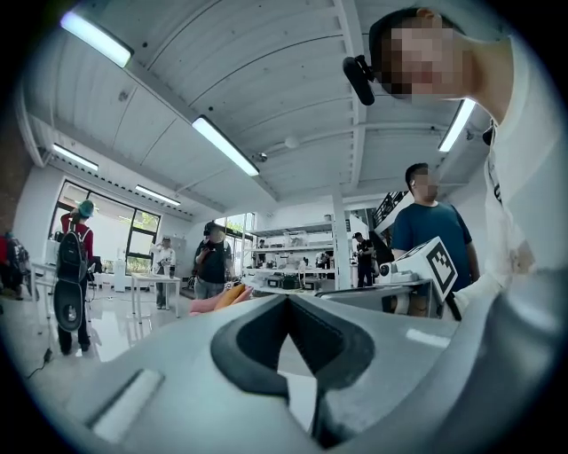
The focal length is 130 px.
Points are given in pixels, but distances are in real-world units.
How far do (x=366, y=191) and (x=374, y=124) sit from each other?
1.63m

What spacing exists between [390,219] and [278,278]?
526.6 centimetres

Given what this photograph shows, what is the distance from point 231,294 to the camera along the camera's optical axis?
1.36m

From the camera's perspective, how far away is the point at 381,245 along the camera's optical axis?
18.701 ft

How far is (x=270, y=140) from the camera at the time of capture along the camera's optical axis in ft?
5.83

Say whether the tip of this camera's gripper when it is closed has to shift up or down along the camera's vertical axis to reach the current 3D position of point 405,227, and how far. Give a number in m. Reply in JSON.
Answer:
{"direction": "up", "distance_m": 0.055}

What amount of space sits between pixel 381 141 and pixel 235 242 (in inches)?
245.40

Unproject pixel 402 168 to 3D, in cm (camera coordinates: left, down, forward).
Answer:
(-238.1, -122.1, 208.1)

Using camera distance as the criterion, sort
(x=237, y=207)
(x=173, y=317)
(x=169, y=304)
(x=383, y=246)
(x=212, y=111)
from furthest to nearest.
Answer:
(x=383, y=246) > (x=237, y=207) > (x=169, y=304) > (x=173, y=317) > (x=212, y=111)

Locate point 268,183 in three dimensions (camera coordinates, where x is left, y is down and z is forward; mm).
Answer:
(375, -991, 2865)

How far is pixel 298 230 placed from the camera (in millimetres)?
2639

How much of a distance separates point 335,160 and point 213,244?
2422mm

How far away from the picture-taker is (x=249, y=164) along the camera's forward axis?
181.2 centimetres

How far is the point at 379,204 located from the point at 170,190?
8274 mm

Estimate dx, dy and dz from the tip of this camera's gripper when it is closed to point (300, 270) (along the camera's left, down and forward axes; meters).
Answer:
(-0.252, 0.685, 2.158)

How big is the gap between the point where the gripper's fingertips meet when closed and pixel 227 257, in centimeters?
195.5

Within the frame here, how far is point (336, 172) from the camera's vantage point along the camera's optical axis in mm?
2464

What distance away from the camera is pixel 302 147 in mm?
1914

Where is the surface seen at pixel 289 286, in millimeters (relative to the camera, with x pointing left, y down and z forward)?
(-81, 1118, 2406)

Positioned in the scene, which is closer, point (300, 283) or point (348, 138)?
point (348, 138)

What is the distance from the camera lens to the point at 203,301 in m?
1.43

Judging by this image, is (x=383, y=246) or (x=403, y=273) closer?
(x=403, y=273)

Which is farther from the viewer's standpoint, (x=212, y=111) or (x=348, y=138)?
(x=348, y=138)

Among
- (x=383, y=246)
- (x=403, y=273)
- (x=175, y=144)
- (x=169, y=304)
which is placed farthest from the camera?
(x=383, y=246)

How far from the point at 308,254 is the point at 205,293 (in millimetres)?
2078

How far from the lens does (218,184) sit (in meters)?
2.85

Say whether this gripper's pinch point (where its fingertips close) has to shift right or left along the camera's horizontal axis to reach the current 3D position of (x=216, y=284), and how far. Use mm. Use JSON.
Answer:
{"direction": "left", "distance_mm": 935}
